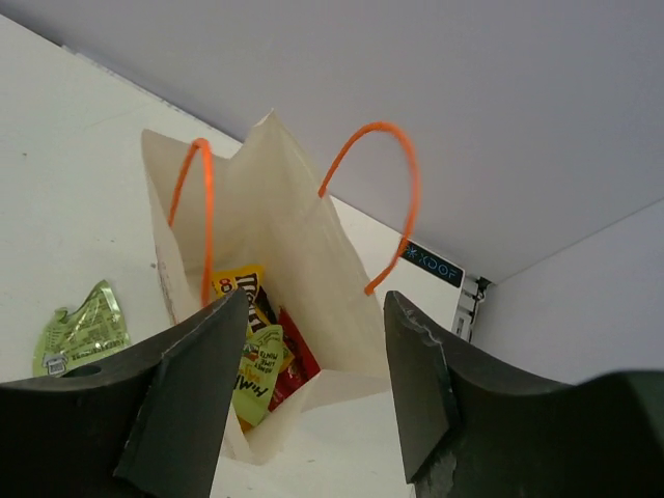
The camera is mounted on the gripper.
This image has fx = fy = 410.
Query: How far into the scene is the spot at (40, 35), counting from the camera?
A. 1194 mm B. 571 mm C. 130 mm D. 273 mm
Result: B.
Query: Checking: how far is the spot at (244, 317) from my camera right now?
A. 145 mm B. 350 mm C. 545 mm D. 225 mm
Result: A.
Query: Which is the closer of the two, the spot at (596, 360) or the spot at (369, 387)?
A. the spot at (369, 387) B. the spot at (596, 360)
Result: A.
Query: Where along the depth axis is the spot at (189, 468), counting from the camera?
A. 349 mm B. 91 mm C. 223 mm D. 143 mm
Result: B.
